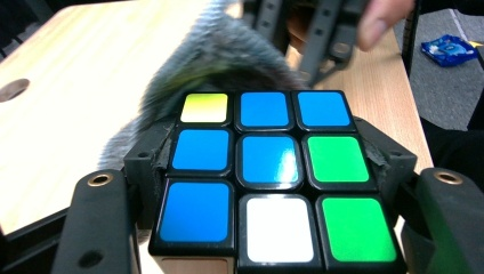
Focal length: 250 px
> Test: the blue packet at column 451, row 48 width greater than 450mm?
no
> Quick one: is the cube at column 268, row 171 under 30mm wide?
yes
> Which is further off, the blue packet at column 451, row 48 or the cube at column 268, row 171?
I'd go with the blue packet.
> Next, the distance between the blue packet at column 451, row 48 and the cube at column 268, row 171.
That's roughly 1490mm.
